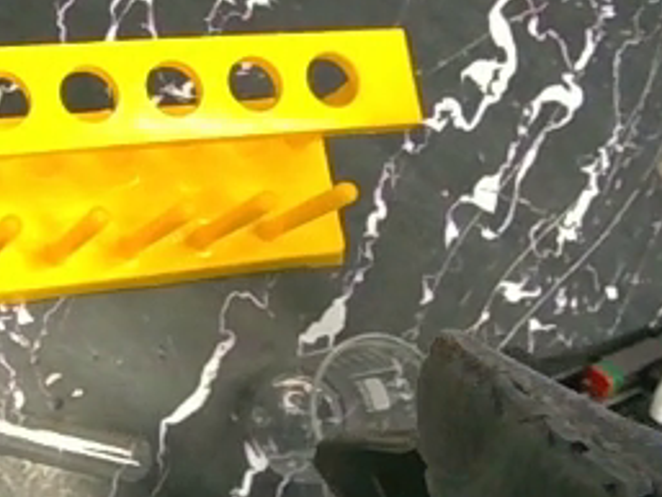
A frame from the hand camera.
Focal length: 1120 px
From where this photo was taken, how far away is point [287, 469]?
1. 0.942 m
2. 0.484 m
2.
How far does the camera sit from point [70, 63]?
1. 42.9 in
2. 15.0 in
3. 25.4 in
2.
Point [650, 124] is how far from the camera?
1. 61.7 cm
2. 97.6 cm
1.
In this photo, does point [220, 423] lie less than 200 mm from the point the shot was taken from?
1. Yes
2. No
2.
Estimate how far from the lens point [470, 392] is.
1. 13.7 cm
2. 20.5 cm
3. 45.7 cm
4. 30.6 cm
1.
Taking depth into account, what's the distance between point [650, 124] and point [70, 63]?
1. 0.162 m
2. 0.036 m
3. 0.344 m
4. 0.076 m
3.
